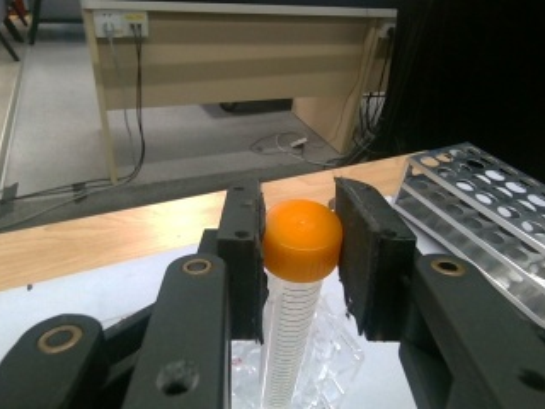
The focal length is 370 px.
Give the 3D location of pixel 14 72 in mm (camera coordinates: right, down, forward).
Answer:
(-1752, -897, 2434)

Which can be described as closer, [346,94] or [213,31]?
[213,31]

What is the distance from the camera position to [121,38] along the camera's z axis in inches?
48.28

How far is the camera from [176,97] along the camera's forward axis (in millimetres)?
1443

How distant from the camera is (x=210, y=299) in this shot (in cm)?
6.3

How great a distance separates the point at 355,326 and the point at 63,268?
27.1 centimetres

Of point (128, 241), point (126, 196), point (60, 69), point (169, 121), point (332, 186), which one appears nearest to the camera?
point (128, 241)

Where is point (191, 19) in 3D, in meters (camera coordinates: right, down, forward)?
(-0.287, -0.655, 1.296)

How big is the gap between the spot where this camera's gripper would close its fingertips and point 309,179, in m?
0.410

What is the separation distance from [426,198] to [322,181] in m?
0.156

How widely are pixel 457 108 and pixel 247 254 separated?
4.608ft

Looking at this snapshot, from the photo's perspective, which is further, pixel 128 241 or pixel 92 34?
pixel 92 34

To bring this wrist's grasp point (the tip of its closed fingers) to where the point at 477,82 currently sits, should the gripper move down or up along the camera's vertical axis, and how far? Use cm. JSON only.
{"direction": "up", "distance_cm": 38.6}

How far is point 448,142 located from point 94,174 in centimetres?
144.3

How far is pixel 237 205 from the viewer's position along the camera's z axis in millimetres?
92

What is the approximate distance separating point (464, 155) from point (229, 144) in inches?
64.17

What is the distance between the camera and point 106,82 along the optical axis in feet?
4.251

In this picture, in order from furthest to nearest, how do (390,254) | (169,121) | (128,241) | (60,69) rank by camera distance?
(60,69) → (169,121) → (128,241) → (390,254)

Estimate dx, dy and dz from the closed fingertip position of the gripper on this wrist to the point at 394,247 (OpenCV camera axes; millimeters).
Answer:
(19, 7, -36)

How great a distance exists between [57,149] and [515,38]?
6.093 ft

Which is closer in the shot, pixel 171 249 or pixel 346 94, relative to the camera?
pixel 171 249

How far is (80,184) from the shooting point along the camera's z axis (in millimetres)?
1524

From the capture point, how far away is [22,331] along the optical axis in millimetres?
267

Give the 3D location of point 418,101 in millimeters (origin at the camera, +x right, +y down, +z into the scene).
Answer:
(547, -388, 1407)

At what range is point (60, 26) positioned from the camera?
11.061 ft

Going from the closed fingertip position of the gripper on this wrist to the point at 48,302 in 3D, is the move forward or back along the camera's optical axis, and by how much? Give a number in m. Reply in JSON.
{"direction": "forward", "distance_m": 0.177}

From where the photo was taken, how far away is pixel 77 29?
3.444 metres
